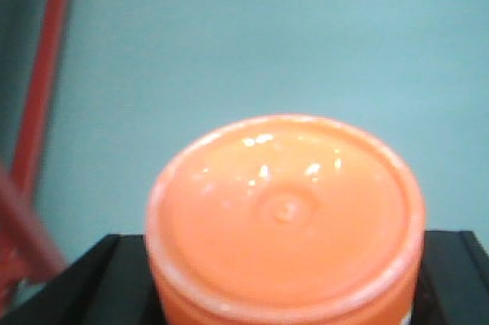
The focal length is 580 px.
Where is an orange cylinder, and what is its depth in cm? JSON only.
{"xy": [286, 237], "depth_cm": 11.2}
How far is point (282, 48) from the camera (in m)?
1.61
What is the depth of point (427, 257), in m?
0.12
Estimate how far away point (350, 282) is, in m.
0.10
